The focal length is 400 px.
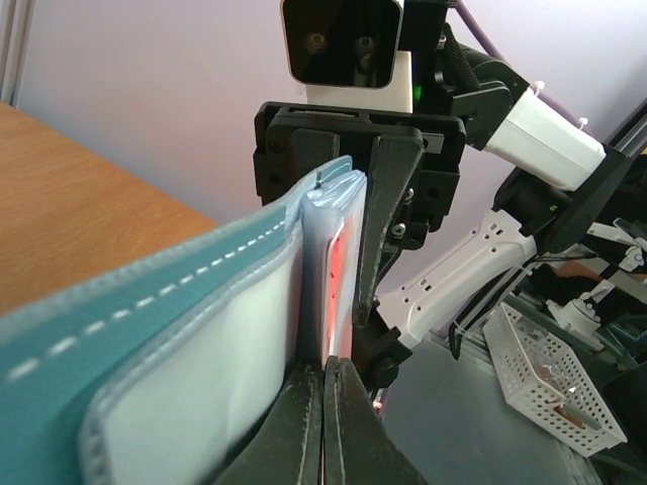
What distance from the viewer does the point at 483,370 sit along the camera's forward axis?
82.9 cm

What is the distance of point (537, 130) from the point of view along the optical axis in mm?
336

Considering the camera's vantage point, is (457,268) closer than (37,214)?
Yes

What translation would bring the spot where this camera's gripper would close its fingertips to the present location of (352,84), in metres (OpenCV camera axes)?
(0.012, -0.096, 0.064)

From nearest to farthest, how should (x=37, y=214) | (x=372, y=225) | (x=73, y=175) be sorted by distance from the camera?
(x=372, y=225) < (x=37, y=214) < (x=73, y=175)

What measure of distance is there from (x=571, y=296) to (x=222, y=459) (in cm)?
153.3

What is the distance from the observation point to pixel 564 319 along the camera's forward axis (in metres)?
1.277

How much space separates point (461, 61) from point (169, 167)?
0.641 m

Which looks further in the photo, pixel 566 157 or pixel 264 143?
pixel 566 157

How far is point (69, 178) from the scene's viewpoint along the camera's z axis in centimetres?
64.3

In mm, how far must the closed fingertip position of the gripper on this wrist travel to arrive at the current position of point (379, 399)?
531

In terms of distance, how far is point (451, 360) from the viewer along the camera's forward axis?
0.793 meters

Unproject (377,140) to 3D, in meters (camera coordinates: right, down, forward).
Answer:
(0.024, -0.042, 0.168)

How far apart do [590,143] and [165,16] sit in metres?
0.660

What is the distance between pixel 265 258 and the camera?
7.8cm

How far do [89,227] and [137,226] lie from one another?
0.240 ft

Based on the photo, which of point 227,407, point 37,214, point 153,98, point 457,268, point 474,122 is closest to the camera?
point 227,407

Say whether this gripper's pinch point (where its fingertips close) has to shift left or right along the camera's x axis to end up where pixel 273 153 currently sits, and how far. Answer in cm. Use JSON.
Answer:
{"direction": "left", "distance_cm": 2.3}

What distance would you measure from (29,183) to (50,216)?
8.1 cm

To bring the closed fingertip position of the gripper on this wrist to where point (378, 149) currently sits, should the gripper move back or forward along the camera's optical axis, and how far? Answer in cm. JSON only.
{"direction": "forward", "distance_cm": 7.0}

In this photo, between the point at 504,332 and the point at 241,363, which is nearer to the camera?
the point at 241,363

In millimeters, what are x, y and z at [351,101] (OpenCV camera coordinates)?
(15, -66, 188)

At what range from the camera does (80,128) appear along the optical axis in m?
0.757

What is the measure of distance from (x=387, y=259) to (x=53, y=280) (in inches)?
17.96

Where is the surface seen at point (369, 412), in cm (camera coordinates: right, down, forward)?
(0.8, 2.9, 6.7)

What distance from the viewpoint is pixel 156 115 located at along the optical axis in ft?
2.396

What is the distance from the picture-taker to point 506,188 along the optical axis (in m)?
0.456
